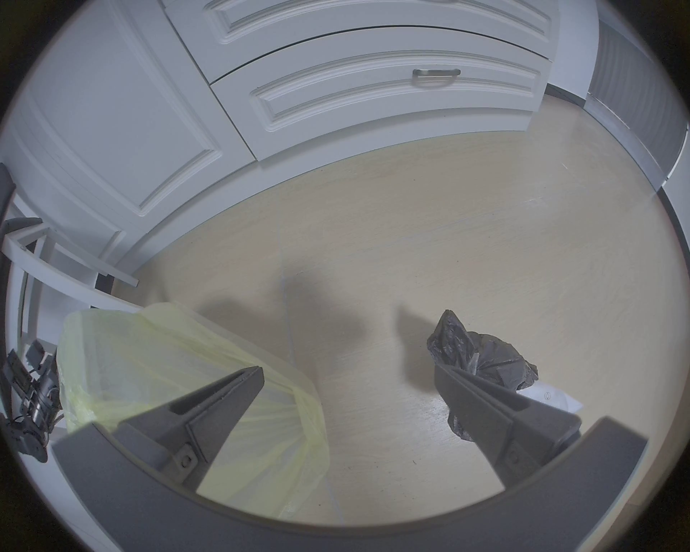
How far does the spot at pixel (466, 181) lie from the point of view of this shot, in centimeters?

Approximately 31.0 centimeters

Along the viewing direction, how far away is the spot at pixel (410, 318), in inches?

Approximately 9.7 inches

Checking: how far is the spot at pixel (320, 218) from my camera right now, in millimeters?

Approximately 343 millimeters

